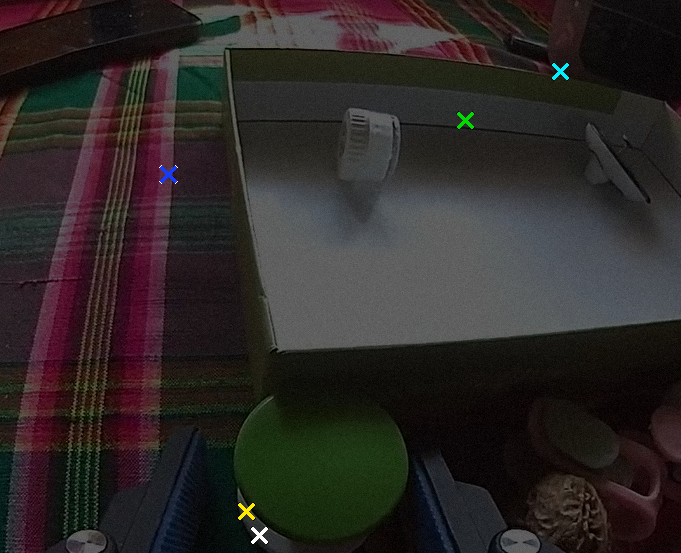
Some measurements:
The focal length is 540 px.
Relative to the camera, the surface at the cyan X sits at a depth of 32.6 cm.
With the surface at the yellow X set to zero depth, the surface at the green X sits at 13.4 cm.
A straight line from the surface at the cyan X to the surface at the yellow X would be 33.6 cm long.
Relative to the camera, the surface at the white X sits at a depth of 10.6 cm.
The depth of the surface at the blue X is 19.4 cm.
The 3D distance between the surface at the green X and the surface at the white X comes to 20.3 cm.
